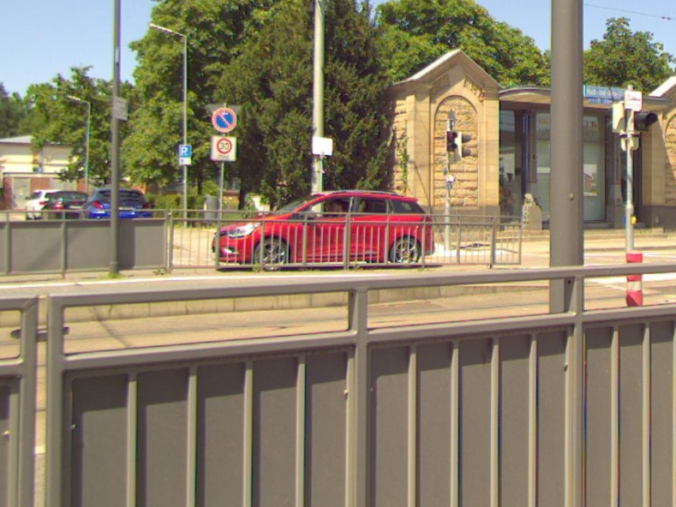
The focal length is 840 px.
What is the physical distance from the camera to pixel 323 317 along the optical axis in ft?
32.6

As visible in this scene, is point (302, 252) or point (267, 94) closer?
point (302, 252)

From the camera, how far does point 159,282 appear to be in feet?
35.0

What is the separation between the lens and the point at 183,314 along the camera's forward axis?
1023 centimetres

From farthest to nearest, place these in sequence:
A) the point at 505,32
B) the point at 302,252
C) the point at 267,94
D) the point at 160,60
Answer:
1. the point at 505,32
2. the point at 160,60
3. the point at 267,94
4. the point at 302,252

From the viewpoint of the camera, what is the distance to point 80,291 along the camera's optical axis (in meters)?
10.2

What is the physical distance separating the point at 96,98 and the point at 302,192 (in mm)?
40499

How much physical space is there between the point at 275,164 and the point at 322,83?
8.32 ft

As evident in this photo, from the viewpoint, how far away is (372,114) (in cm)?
2590

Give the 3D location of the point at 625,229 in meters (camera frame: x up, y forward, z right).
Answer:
(0.72, 26.61, 9.36)

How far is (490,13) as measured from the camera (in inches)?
1739

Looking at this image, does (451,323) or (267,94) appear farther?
(267,94)

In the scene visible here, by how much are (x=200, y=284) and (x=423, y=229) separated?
6.67m

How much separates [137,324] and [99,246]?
11.3ft

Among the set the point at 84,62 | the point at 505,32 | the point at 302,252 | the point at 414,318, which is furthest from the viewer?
the point at 84,62

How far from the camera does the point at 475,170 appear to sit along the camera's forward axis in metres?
24.7

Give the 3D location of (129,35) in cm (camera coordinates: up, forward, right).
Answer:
(1044, 4315, -1018)

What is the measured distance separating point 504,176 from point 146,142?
1581cm

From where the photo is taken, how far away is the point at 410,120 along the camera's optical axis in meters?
23.7

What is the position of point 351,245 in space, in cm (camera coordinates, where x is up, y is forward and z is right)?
(15, 1583, 27)

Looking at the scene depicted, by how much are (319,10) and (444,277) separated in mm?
13706

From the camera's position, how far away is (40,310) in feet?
33.0

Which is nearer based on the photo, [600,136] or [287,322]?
[287,322]
